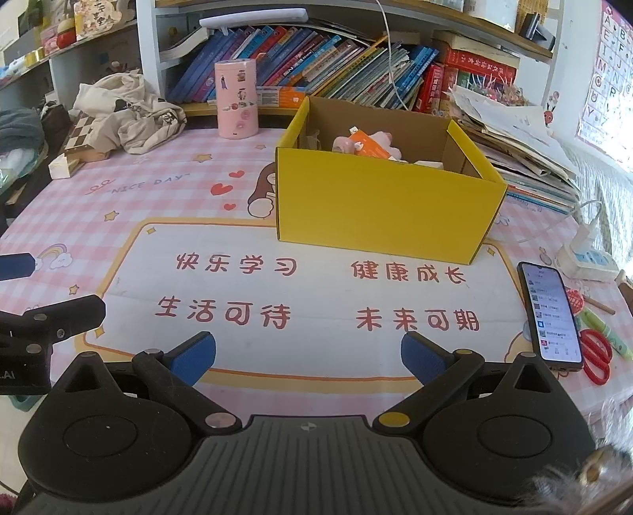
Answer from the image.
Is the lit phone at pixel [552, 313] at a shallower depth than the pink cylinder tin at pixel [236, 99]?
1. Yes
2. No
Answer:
1
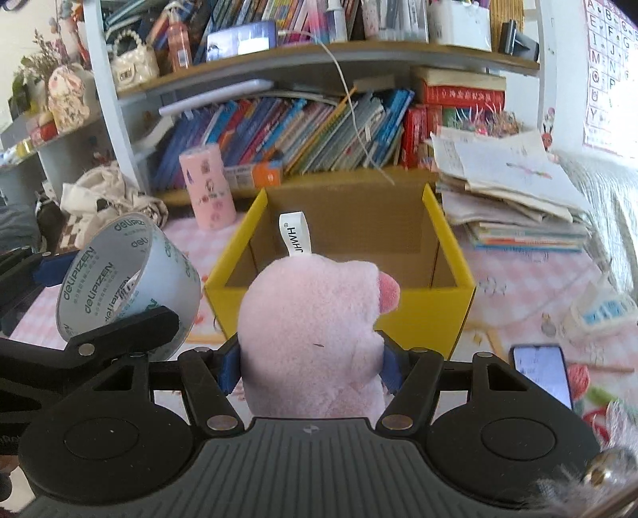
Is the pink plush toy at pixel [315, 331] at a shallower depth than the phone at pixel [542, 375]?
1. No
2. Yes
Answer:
2
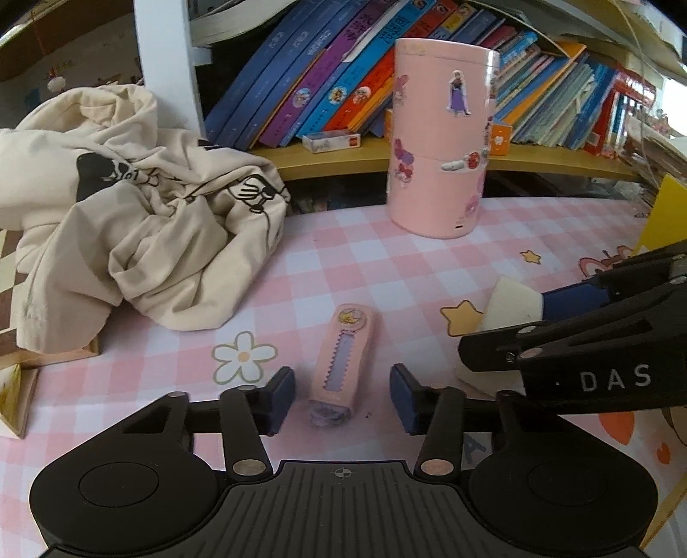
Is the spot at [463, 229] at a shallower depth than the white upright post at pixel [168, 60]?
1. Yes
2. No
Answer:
2
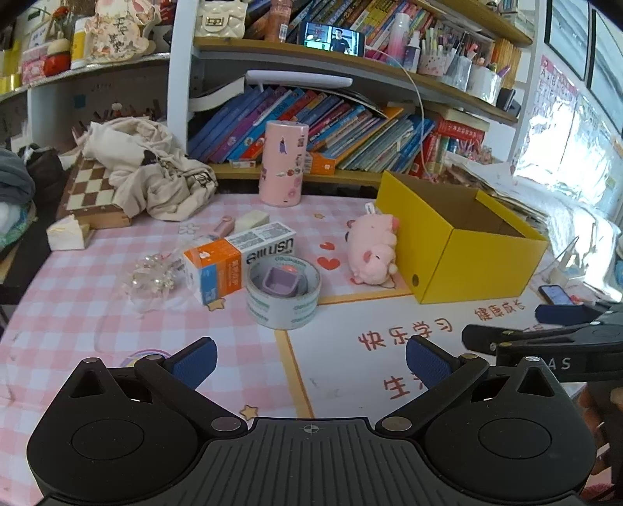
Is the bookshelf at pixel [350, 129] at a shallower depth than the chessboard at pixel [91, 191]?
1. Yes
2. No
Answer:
2
